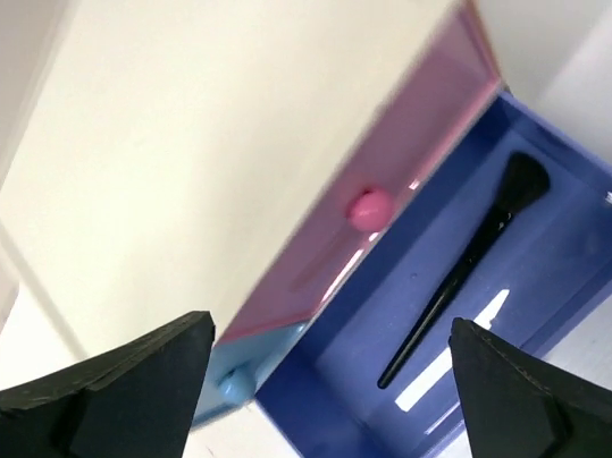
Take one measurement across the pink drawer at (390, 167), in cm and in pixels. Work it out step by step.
Physical size ≈ 14.6 cm
Edges: (276, 327), (483, 40)
Size in the image = sqrt((483 - 276)^2 + (327 - 40)^2) = 354 px
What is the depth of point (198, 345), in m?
0.139
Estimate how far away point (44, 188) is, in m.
0.220
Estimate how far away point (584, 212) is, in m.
0.251
